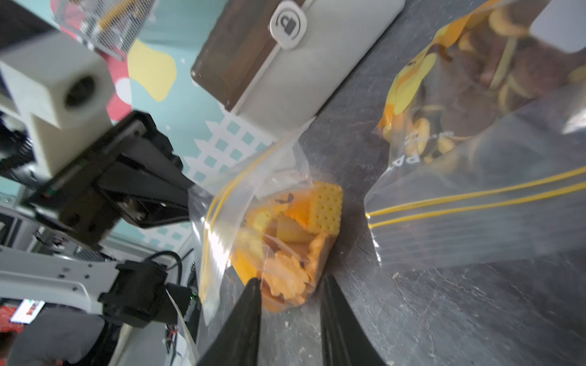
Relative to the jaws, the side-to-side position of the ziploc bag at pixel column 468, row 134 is 101 mm to the right.
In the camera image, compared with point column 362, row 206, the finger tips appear lower.
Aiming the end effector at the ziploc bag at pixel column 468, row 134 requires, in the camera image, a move up.
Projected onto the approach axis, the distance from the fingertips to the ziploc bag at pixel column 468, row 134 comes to 52 mm.
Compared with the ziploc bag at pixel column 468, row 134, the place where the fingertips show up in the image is lower.
